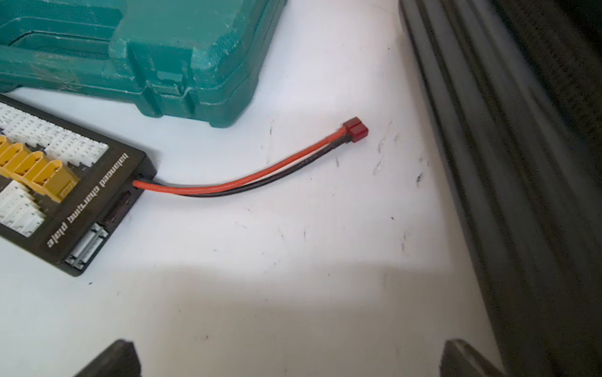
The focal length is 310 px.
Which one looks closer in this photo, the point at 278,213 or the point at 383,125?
the point at 278,213

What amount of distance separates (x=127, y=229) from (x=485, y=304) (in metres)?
0.184

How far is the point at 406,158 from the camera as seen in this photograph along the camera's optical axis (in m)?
0.193

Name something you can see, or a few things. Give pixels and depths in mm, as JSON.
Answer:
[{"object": "red-black lead", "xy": [256, 176], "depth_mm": 180}, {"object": "teal tool case", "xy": [86, 6], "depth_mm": 189}, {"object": "charging plate", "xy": [13, 176], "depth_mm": 163}]

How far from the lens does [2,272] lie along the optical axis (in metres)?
0.155

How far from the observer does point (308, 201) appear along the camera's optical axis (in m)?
0.177

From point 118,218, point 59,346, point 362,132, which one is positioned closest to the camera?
point 59,346

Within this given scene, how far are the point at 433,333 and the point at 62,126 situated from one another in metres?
0.229

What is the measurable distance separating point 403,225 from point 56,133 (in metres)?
0.207

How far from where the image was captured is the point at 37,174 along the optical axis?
0.159m

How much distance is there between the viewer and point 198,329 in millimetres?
144

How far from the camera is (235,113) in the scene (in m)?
0.195

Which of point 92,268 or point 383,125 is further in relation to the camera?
point 383,125

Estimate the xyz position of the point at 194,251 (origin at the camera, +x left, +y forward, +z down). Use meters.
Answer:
(0.056, 0.162, 0.030)

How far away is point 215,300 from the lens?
150 mm

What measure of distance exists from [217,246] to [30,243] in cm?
8.8

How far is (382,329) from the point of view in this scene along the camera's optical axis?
0.477ft

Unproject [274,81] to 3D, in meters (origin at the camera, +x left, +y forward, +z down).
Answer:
(0.020, 0.225, -0.073)
